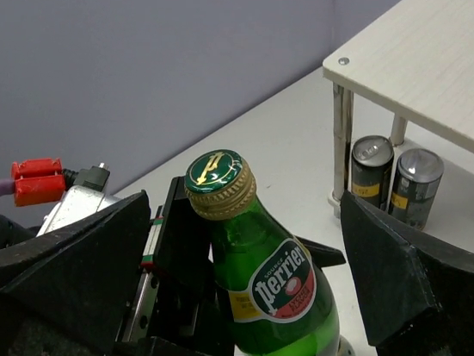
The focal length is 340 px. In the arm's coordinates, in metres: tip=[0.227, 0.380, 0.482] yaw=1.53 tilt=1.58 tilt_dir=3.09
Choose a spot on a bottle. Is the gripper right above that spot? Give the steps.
Bottle: pixel (275, 297)
Spot straight below the gripper: (242, 199)
Gap right in the picture: about 0.007 m
Gap up in the picture: about -0.030 m
Picture right, in the arm's axes = (cos(yaw), sin(yaw)) = (cos(1.53), sin(1.53)) = (0.041, 0.999)
Picture up, in the arm's axes = (-sin(yaw), cos(yaw)) = (-0.999, 0.041)
Move = gap right * picture right + gap up * picture up = 0.007 * (0.041, 0.999) + (-0.030) * (-0.999, 0.041) = (0.030, 0.006) m
New position = tip + move = (0.227, 0.380) + (0.030, 0.006) = (0.257, 0.386) m
Length of the move = sqrt(0.030^2 + 0.006^2) = 0.031 m
Lined up (within 0.02 m)? 0.031 >= 0.02, so no
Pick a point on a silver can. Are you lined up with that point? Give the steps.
Silver can: pixel (421, 168)
Spot straight below the gripper: (242, 199)
Gap right in the picture: about 0.167 m
Gap up in the picture: about 0.184 m
Picture right, in the arm's axes = (cos(yaw), sin(yaw)) = (cos(1.53), sin(1.53)) = (0.041, 0.999)
Picture up, in the arm's axes = (-sin(yaw), cos(yaw)) = (-0.999, 0.041)
Move = gap right * picture right + gap up * picture up = 0.167 * (0.041, 0.999) + 0.184 * (-0.999, 0.041) = (-0.177, 0.174) m
New position = tip + move = (0.227, 0.380) + (-0.177, 0.174) = (0.050, 0.554) m
Length of the move = sqrt((-0.177)^2 + 0.174^2) = 0.248 m
Lined up (within 0.02 m)? 0.248 >= 0.02, so no
